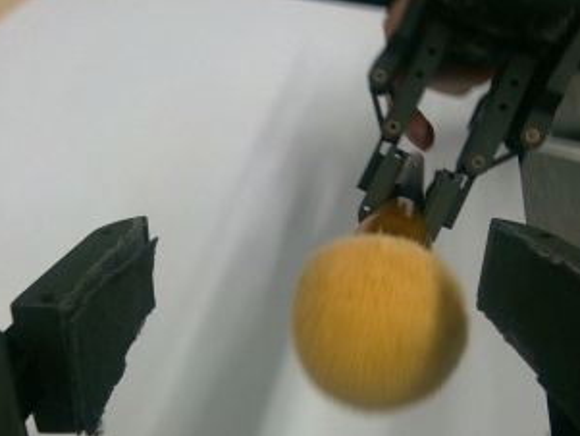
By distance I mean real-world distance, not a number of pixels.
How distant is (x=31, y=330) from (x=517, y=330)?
8.9 cm

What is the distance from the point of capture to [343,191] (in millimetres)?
307

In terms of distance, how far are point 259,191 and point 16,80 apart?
24.6 cm

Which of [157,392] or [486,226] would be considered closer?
[157,392]

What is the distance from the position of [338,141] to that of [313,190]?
0.056 meters

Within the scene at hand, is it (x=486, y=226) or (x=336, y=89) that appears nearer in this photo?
(x=486, y=226)

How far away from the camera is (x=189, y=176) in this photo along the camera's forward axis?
304mm

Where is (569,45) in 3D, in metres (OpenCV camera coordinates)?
(0.108, -0.067, 0.162)

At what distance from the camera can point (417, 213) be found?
7.05 inches

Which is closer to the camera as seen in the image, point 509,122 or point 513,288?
point 513,288

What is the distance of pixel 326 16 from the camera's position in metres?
0.449

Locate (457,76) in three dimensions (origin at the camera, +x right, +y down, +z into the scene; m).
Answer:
(0.085, -0.072, 0.213)

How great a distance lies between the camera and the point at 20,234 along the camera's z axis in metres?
0.266

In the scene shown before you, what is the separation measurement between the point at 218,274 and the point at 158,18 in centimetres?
30.9

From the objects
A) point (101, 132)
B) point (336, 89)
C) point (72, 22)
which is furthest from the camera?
point (72, 22)

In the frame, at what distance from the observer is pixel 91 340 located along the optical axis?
6.9 centimetres

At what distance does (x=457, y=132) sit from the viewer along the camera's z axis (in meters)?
0.351

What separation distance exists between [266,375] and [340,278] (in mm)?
141

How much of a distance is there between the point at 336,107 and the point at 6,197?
0.262 metres

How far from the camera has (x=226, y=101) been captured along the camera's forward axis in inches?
14.07

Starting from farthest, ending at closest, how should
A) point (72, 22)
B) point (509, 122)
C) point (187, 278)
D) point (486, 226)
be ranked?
point (72, 22)
point (486, 226)
point (187, 278)
point (509, 122)

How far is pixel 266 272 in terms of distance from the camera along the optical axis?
263 millimetres

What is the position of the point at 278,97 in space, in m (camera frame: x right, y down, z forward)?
(-0.010, -0.105, 0.365)
